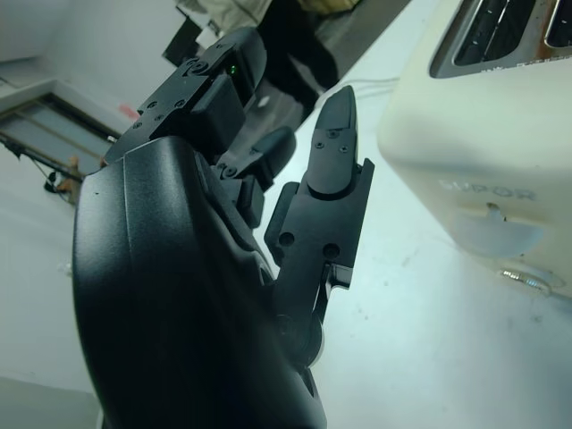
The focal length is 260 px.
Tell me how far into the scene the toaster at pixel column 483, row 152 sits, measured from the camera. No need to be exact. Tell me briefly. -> In camera coordinates, the toaster at pixel column 483, row 152 has a depth of 97 mm.
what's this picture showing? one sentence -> A black robotic hand with jointed fingers is held over a white surface next to a cream-white toaster, with a person in dark trousers in the background.
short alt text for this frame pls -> Black robot hand beside a toaster
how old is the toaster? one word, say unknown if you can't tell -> Unknown
